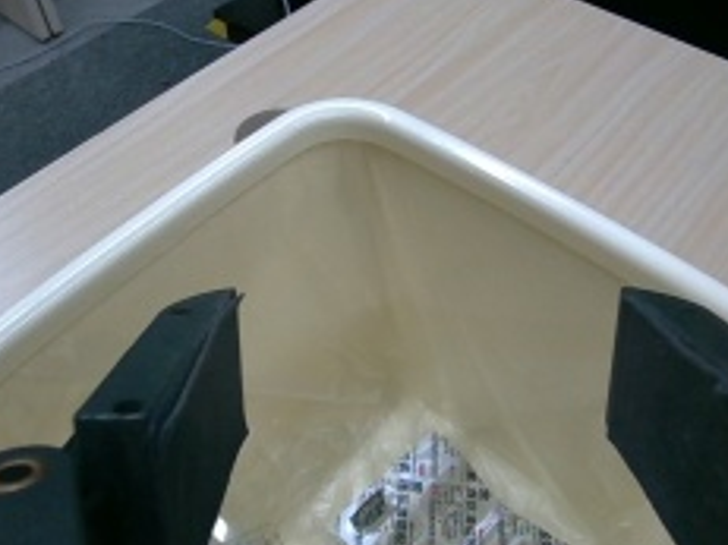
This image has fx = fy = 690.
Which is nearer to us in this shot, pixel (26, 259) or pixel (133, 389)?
Between pixel (26, 259) and pixel (133, 389), the one more in the foreground is pixel (133, 389).
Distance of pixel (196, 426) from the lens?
The photo places pixel (196, 426) at a depth of 81 millimeters.
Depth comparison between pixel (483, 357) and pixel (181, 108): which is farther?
Between pixel (483, 357) and pixel (181, 108), the object deeper in the scene is pixel (181, 108).
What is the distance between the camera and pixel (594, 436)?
The photo places pixel (594, 436) at a depth of 221 millimeters.
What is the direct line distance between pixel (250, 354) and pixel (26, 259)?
The 3D distance between pixel (250, 354) and pixel (26, 259) comes to 199 millimeters.
